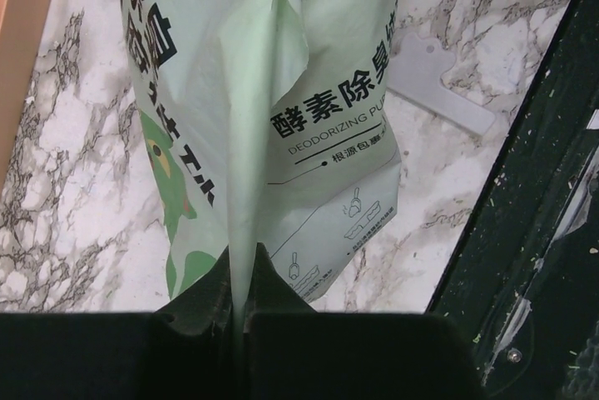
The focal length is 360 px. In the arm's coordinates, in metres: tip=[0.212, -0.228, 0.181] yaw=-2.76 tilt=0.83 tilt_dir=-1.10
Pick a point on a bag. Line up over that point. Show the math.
Bag: at (259, 71)
Going straight down, the gripper lands at: (273, 217)
Gap right in the image ~ 0.011 m, after correcting for the viewing angle (in raw pixels, the point is left of the landing spot)
Gap up in the image ~ 0.055 m
Image right, in the arm's axes = (cos(yaw), sin(yaw)) = (cos(-2.76), sin(-2.76)) = (-0.928, -0.372)
Image up, in the arm's axes = (-sin(yaw), cos(yaw)) = (0.372, -0.928)
Move = gap right * image right + gap up * image up = 0.011 * (-0.928, -0.372) + 0.055 * (0.372, -0.928) = (0.010, -0.055) m
Goal = tip + move = (0.212, -0.228) + (0.010, -0.055) = (0.222, -0.283) m
Length of the move = sqrt(0.010**2 + (-0.055)**2) = 0.056 m
Lined up already (within 0.02 m)? 0.056 >= 0.02, so no
